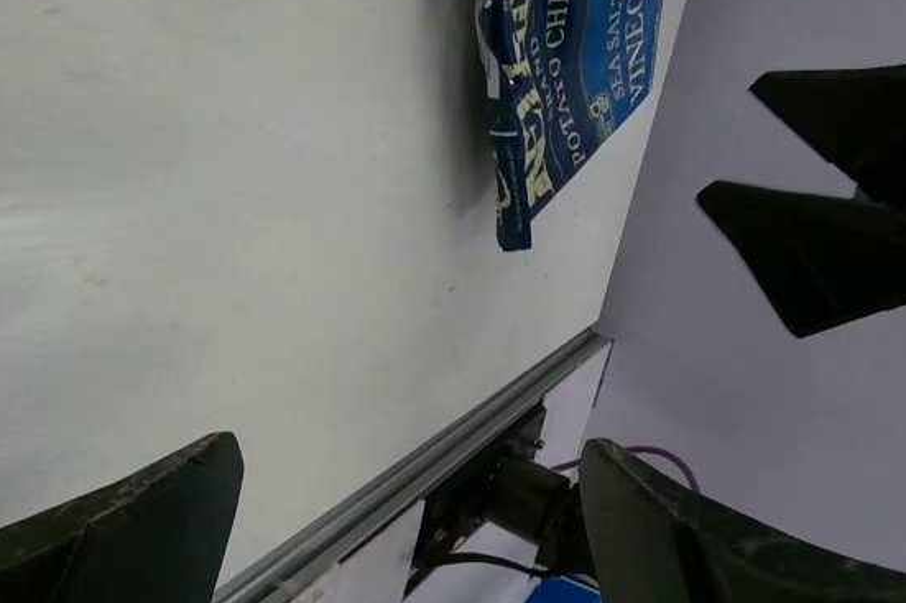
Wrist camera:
[request] Along the gripper's pointing direction, how far is the fingertip plane from the blue packet at (568,43)?
[reply] about 25.5 cm
[request] does the gripper need to shift left to line up with the blue packet at (568,43)
[reply] no
